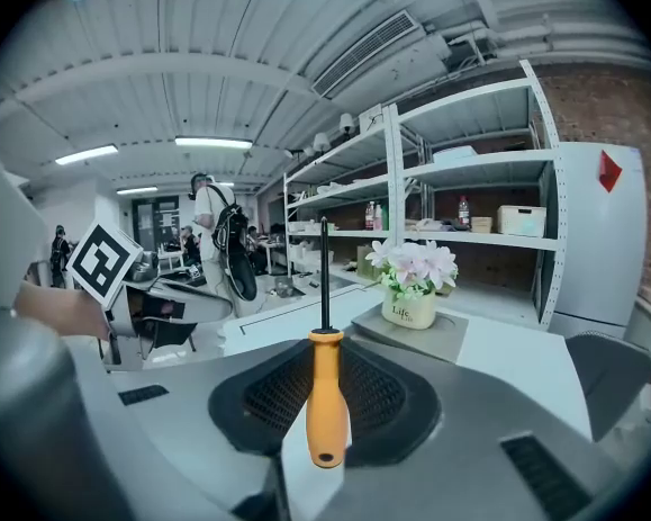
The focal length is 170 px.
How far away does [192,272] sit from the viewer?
139.5 cm

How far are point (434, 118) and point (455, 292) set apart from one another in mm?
1237

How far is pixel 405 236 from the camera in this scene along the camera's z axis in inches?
43.21

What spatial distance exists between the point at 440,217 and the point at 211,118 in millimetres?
3386

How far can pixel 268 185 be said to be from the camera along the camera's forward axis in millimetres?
4723

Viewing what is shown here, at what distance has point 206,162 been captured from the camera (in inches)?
131.63

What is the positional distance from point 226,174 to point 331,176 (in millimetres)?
3758

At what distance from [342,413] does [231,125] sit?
3.498 m

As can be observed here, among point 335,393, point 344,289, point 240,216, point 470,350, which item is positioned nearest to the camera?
point 335,393

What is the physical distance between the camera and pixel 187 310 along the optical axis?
0.154 meters

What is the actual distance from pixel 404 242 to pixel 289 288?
203.6 cm

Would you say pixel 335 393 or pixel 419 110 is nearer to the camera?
pixel 335 393

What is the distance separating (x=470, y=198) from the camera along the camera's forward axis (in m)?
1.133

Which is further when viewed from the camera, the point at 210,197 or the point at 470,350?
the point at 210,197

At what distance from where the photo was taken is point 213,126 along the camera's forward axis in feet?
6.788

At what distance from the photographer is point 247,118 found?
6.804 ft

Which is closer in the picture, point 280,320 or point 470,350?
point 470,350

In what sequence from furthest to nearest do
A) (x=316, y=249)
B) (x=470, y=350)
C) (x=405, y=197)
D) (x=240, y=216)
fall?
(x=316, y=249) → (x=240, y=216) → (x=405, y=197) → (x=470, y=350)

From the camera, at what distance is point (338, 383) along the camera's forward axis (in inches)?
4.00

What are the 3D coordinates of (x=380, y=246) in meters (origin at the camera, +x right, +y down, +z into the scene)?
(0.117, -0.028, 0.350)

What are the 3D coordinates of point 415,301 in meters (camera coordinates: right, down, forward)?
(0.187, 0.085, 0.326)

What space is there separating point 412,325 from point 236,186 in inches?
232.84

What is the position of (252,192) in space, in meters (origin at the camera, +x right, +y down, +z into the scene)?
(-2.412, -2.221, 5.127)
